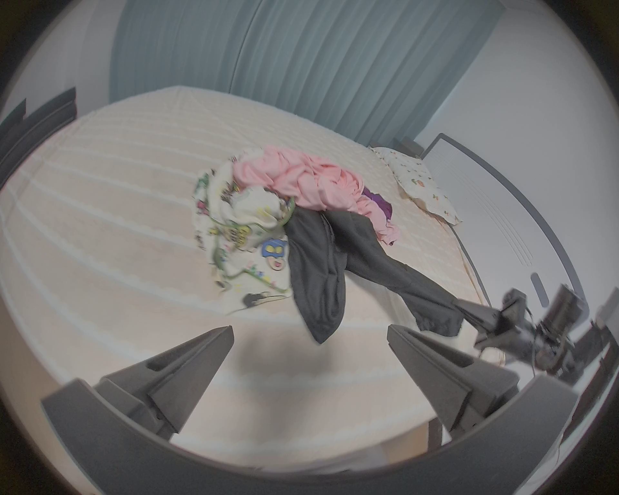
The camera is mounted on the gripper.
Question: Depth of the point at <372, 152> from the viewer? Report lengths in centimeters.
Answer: 104.0 cm

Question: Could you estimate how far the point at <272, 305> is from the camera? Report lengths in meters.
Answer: 0.210 m

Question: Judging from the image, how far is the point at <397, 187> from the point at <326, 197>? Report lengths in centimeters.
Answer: 65.9 cm

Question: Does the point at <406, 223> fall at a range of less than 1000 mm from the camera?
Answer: Yes

